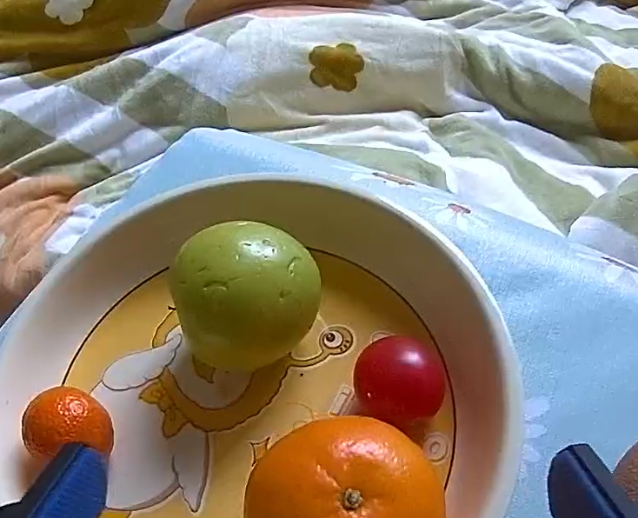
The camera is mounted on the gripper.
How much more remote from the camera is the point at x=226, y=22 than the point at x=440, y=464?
Around 490 millimetres.
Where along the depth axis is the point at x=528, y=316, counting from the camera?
Around 212 millimetres.
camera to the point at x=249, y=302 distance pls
Around 172 millimetres.
